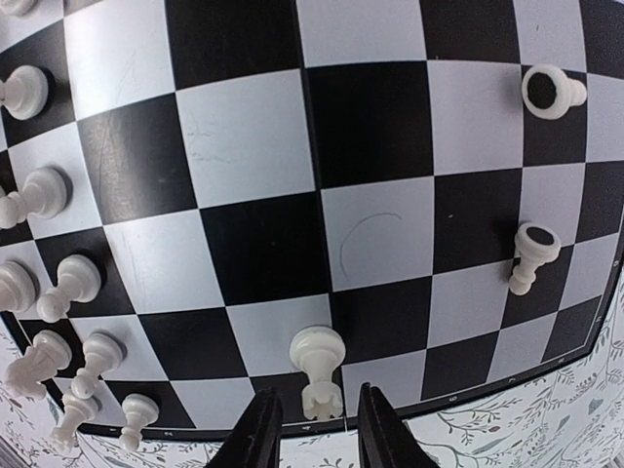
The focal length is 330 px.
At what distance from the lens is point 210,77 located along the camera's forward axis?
73mm

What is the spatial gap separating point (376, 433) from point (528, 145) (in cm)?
9.2

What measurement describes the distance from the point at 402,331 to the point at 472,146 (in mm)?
63

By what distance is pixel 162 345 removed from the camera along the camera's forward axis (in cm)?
10.2

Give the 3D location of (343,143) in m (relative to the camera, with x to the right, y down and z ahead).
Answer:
(0.008, -0.022, 0.082)

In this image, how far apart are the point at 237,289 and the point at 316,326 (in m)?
0.028

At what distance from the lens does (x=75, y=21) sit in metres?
0.062

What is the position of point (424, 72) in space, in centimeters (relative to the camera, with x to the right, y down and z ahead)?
(2.9, -4.1, 7.6)

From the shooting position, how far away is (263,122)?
0.258 ft

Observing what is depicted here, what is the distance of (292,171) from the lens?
8.4cm

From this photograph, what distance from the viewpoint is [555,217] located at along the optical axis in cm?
9.5

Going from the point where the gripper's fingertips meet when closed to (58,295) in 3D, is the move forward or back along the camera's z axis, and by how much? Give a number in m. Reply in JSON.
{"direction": "back", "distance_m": 0.020}

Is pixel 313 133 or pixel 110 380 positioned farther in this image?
pixel 110 380

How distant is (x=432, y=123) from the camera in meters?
0.081

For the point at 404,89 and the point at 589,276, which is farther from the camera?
the point at 589,276

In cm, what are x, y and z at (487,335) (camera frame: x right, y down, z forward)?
(6.7, 4.0, 11.2)

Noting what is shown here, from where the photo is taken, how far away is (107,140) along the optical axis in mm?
76

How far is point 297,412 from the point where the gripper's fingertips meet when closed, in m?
0.033

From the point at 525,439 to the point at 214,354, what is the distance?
24.0cm

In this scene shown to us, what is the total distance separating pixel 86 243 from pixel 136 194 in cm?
2.6

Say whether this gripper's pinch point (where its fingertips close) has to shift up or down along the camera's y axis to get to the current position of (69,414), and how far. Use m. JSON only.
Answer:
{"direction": "down", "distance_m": 0.026}

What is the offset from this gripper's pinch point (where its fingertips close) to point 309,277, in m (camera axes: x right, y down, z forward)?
(-0.003, -0.039, 0.002)

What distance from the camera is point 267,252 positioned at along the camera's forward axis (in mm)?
92

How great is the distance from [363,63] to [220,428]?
0.143m

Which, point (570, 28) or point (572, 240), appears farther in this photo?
point (572, 240)
